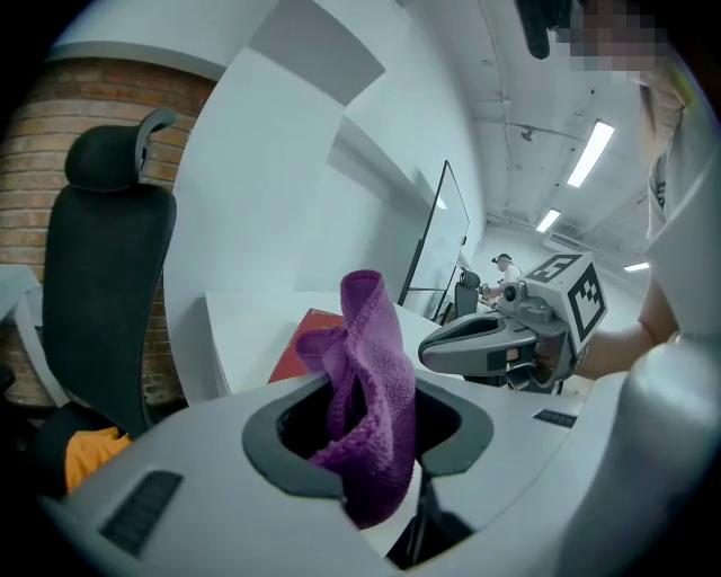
Q: Compute the depth of the surface at (285,222) in camera coordinates. [centimeters]
A: 49.5
Q: Can you tell how far the fabric near (366,384) is from the camera in centimeters?
A: 6.9
Q: Estimate the camera's range to the surface at (254,253). [centimeters]
A: 45.7
Q: Which of these is closer to the viewer: the surface at (416,220) or the surface at (357,292)?
A: surface at (357,292)
Q: Estimate the depth separation of the surface at (347,201) relative to the surface at (252,230). [centimeters]
A: 41.6
Q: how far away is the surface at (401,267) from the camera in this shot
[centimeters]
A: 152.1
Q: What is the true 3D distance from the fabric near (366,384) to the surface at (252,230) in centimeters?
A: 52.2
